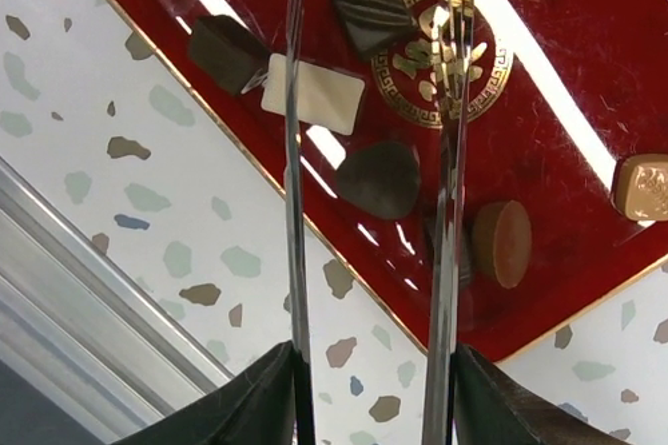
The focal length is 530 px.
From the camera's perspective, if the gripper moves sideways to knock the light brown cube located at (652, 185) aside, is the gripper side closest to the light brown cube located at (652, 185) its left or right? Right.
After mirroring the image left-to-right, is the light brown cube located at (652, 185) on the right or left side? Left.
